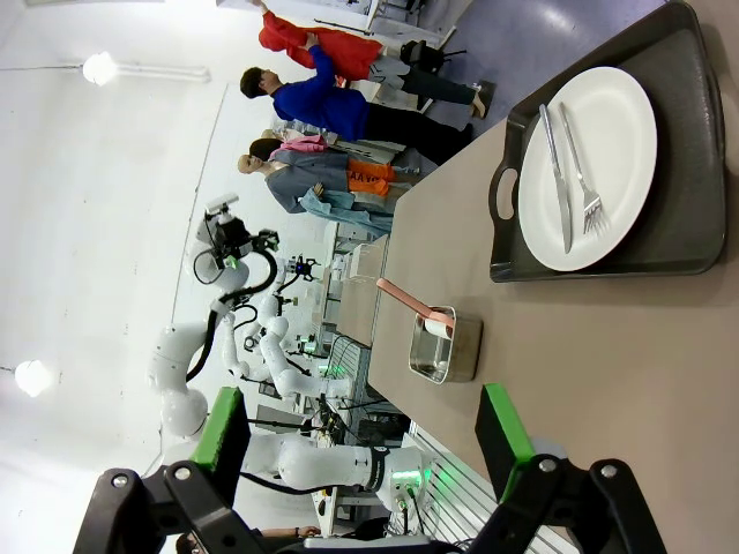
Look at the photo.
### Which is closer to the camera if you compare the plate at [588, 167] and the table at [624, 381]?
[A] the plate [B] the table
B

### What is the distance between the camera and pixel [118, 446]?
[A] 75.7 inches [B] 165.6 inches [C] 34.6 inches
B

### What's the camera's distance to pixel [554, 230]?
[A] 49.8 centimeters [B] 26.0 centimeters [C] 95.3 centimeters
A

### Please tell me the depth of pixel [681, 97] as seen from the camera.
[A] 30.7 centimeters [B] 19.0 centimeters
A

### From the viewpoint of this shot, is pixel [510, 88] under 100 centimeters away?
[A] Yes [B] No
B

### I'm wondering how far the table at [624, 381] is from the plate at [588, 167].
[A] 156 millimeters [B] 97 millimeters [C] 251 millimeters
C

